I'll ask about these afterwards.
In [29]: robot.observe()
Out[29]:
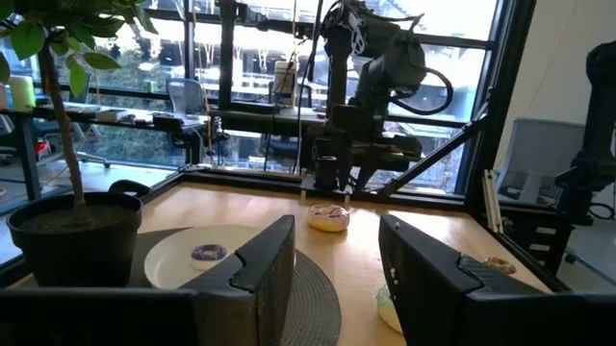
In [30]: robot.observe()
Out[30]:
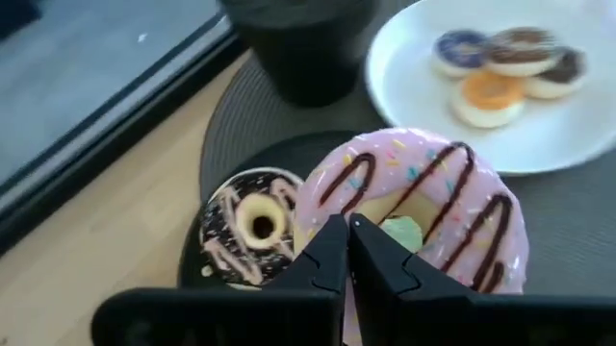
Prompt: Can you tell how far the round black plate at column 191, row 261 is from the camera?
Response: 0.204 meters.

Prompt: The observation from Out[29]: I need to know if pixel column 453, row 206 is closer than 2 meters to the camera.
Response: Yep.

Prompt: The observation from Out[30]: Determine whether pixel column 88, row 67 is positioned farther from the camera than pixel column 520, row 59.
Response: Yep.

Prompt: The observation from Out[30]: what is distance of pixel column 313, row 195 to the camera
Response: 0.109 meters.

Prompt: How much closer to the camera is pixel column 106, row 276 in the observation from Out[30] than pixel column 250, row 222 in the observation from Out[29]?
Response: 0.373 meters.

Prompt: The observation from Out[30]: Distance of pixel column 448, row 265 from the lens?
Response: 0.102 meters.

